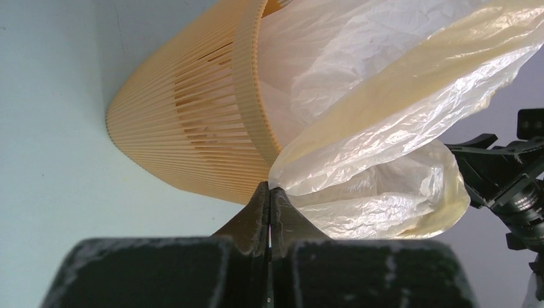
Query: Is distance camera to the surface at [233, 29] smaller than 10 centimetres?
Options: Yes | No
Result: No
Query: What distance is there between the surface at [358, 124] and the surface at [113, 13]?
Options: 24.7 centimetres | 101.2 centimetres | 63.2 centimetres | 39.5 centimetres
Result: 39.5 centimetres
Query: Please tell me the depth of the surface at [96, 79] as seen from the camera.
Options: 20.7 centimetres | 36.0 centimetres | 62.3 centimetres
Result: 36.0 centimetres
